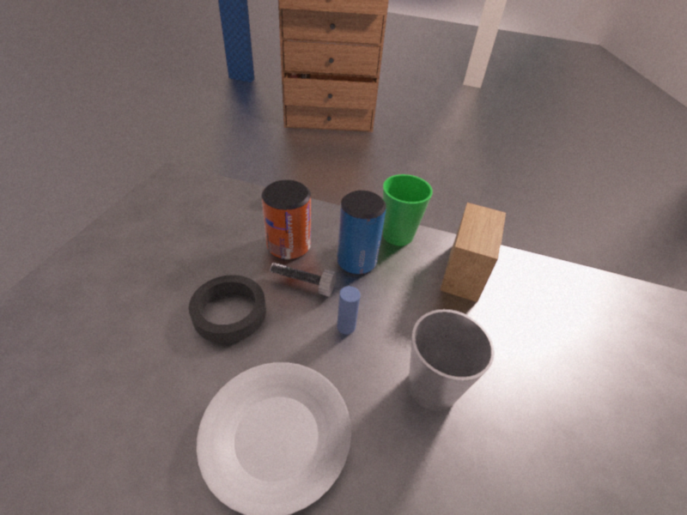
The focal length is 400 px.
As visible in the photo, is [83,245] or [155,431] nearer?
[155,431]

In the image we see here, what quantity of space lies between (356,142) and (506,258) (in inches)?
70.19

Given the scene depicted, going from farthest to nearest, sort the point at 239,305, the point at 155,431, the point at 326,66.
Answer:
the point at 326,66
the point at 239,305
the point at 155,431

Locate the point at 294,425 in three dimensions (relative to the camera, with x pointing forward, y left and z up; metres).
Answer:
(0.466, 0.057, -0.194)

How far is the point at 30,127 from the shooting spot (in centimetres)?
222.6

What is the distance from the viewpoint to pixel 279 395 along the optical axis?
0.489 meters

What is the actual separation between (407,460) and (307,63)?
2117mm

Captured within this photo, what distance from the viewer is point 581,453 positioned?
0.467 meters

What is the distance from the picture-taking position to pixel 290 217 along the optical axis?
23.42 inches

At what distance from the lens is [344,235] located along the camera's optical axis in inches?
23.51

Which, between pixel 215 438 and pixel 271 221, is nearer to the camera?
pixel 215 438

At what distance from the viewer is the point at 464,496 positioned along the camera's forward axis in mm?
427

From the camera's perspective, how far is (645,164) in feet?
7.721

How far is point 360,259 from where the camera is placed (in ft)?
2.026

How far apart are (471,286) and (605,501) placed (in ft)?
0.959

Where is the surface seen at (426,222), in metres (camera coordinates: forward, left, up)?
(1.847, -0.380, 0.160)
